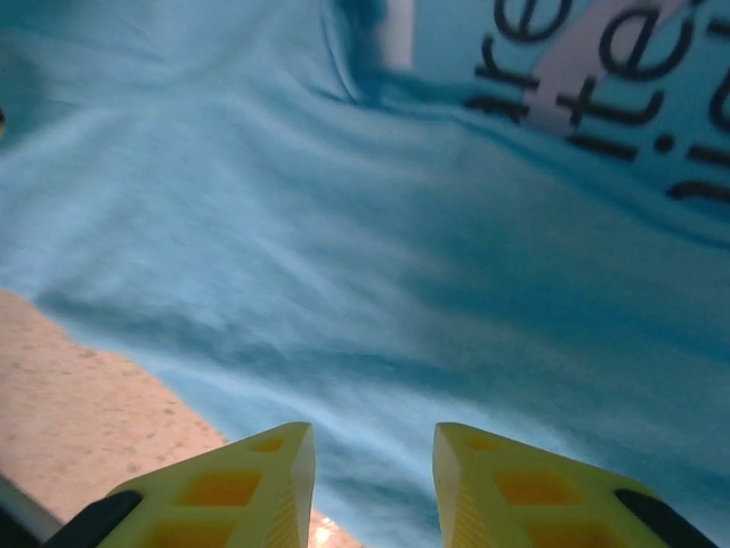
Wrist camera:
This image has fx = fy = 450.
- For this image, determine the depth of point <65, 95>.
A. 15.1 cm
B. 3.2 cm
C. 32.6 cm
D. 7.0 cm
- A
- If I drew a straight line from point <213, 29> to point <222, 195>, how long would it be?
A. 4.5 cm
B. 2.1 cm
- A
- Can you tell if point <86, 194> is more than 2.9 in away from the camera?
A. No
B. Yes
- B
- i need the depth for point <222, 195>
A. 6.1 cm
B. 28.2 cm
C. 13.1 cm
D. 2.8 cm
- C
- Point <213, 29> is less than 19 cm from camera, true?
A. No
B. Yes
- B
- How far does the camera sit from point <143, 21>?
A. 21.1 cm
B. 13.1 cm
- B
